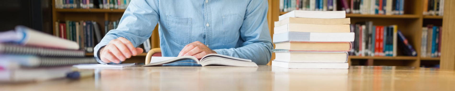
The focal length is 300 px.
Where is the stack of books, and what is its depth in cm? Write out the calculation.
Location: (312, 40)
Endpoints: (273, 42), (353, 37)
Apparent size = √((353 - 273)² + (42 - 37)²) = 80 px
Physical size ≈ 24.5 cm
Depth = focal length × physical size / apparent size = 300 × 24.5 / 80 = 91.9 cm
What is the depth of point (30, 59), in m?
0.51
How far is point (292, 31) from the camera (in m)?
0.91
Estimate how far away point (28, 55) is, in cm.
51.2
